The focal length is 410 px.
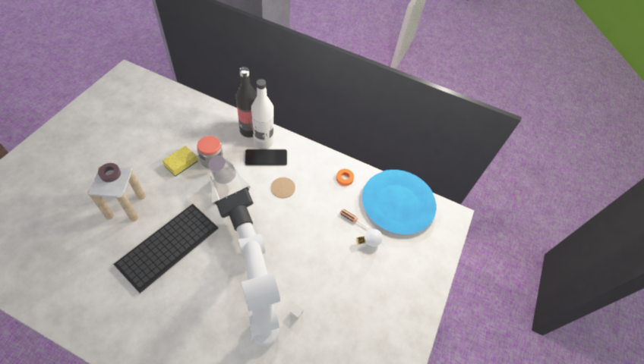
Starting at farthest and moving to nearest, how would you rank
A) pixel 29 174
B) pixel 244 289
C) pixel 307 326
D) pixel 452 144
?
pixel 452 144 > pixel 29 174 > pixel 307 326 > pixel 244 289

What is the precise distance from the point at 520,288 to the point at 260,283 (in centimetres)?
184.7

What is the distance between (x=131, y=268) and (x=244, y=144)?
588mm

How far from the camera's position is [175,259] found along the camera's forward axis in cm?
126.9

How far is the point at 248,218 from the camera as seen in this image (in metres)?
1.278

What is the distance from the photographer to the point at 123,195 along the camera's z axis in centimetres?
122.6

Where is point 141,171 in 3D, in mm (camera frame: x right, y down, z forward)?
(-640, -36, 1454)

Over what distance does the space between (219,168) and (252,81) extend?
0.725 meters

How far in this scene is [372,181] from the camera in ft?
4.914

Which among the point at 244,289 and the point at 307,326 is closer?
the point at 244,289

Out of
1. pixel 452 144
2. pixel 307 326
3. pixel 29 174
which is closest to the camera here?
pixel 307 326

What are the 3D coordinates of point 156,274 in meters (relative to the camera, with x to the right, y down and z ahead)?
(-0.499, 0.279, 1.238)

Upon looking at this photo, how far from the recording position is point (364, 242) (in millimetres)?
1340

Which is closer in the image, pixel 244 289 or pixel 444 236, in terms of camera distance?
pixel 244 289

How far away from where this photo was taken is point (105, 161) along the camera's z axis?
1465mm

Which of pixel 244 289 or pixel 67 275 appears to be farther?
pixel 67 275

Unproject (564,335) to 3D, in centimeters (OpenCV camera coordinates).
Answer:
(124.1, 78.6, 209.4)

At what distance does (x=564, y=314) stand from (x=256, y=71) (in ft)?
5.832

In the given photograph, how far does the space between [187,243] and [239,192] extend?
228 mm

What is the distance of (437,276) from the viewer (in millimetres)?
1330

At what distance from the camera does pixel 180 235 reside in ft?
4.316

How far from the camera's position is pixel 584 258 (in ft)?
6.207

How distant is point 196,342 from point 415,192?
34.71 inches
